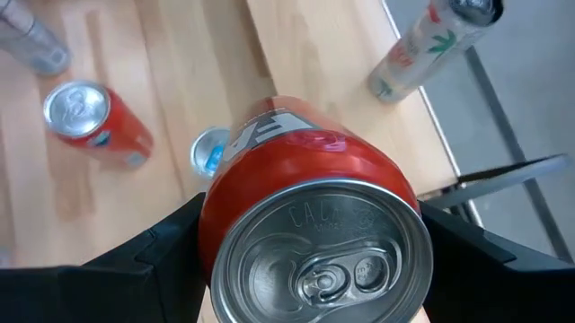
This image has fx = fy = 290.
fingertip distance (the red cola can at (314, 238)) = 5 cm.
